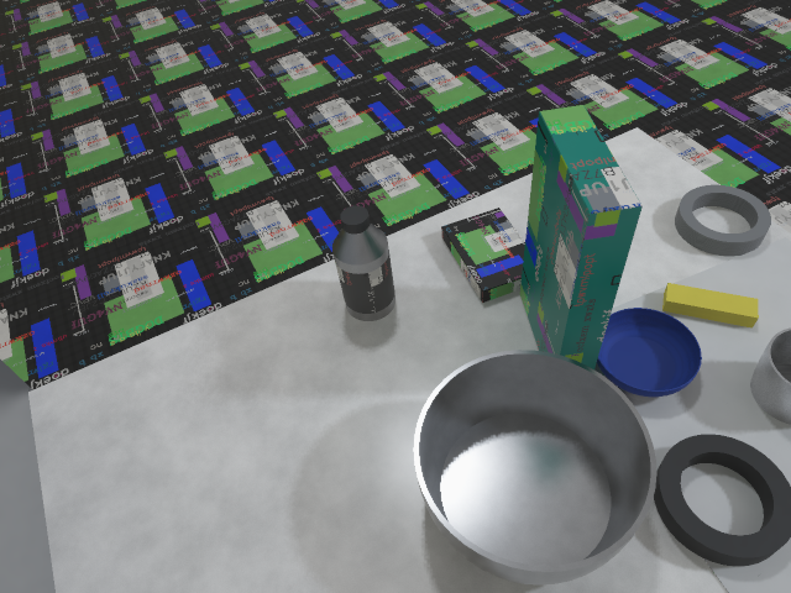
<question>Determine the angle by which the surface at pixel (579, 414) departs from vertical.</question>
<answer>~17°.</answer>
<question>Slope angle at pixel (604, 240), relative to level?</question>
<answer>~90°.</answer>
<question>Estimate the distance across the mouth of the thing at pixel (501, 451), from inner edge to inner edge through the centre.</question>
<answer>~0.19 meters.</answer>
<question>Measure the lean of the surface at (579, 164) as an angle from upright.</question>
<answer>~90°.</answer>
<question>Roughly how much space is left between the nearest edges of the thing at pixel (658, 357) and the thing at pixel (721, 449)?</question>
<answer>~0.05 meters.</answer>
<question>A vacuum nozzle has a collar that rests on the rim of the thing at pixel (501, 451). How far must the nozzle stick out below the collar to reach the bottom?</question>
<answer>~0.09 meters.</answer>
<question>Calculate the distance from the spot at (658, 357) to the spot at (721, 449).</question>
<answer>~0.12 meters.</answer>
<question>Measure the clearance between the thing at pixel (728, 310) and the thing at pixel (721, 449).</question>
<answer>~0.16 meters.</answer>
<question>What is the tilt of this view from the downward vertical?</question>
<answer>~40°.</answer>
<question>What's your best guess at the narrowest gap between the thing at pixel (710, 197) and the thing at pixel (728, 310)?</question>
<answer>~0.08 meters.</answer>
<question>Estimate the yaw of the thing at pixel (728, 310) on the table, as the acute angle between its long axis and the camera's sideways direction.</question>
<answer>~19°.</answer>
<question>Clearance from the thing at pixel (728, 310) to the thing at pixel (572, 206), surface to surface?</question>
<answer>~0.11 meters.</answer>
